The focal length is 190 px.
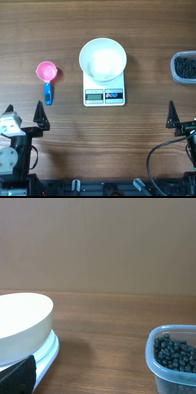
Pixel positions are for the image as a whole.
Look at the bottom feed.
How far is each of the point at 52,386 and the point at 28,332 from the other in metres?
0.100

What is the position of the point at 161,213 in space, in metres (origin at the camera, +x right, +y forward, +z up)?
(0.174, 0.504, 0.227)

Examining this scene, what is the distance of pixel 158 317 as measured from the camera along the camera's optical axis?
0.479m

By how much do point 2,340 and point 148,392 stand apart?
0.738 ft

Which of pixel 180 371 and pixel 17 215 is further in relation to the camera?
pixel 17 215

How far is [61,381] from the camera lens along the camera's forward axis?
32.9 centimetres

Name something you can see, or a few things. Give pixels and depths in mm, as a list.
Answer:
- plain beige wall (131, 240): 560 mm

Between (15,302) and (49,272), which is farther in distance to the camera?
(49,272)

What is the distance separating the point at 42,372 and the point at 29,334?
0.075 metres

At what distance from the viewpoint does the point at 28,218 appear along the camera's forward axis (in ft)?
2.055

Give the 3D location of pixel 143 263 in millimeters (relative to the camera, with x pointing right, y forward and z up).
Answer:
(141, 580, 99)

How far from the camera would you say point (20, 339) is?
0.298 m

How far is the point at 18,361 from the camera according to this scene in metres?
0.320

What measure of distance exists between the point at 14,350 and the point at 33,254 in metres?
0.440

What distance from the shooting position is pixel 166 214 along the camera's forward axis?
50.2 cm

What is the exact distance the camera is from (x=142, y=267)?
1.919 ft

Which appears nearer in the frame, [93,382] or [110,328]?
[93,382]

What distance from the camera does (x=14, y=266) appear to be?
718 mm
